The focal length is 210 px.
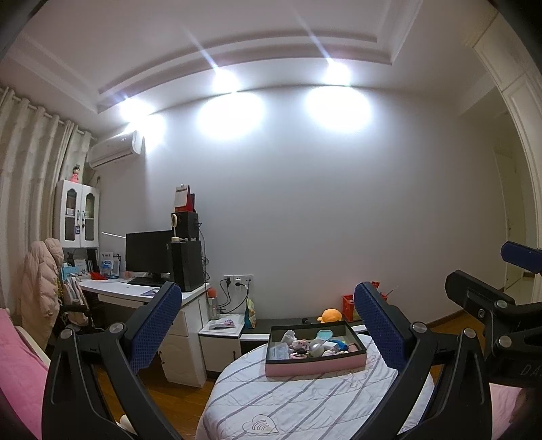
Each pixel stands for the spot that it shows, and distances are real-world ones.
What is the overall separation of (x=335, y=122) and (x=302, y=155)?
48.0cm

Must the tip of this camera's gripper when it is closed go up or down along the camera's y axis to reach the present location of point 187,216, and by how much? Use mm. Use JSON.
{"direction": "up", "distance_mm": 84}

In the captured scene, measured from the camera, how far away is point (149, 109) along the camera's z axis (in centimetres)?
179.3

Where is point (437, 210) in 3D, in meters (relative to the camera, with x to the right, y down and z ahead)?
(1.673, -0.119, 1.516)

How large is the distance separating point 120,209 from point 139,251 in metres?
0.639

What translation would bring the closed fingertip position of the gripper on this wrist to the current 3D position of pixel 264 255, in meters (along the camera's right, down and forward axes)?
(-0.013, 0.224, 1.505)

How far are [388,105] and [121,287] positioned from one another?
3006mm

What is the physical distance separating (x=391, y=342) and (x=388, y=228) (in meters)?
1.796

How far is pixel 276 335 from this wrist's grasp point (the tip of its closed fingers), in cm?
64.6

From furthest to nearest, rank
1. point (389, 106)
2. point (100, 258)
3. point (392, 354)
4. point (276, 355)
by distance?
point (100, 258)
point (389, 106)
point (276, 355)
point (392, 354)

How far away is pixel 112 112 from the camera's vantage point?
1.621 m

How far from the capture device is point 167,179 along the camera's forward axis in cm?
177.7

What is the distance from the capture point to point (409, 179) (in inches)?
61.76

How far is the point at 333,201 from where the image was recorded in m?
1.620

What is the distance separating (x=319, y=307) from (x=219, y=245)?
0.966 metres

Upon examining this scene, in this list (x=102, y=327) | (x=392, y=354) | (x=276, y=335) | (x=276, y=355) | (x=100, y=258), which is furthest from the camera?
(x=100, y=258)

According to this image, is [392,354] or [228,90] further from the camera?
[228,90]

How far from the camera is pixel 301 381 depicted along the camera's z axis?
1.340 ft

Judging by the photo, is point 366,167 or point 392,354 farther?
point 366,167

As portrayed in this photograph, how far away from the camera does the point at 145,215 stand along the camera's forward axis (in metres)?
1.776

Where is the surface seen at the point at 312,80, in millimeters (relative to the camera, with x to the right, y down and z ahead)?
(457, -1389, 1659)

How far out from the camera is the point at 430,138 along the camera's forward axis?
5.127 ft

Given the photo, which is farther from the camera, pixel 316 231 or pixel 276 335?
pixel 316 231

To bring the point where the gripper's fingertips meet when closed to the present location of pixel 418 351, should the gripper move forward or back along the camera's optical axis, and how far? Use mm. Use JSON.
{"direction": "back", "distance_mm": 82}

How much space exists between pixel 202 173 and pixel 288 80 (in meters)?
1.217

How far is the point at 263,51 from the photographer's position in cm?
132.7

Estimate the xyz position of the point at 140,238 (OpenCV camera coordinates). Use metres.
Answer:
(-1.096, 0.133, 1.585)
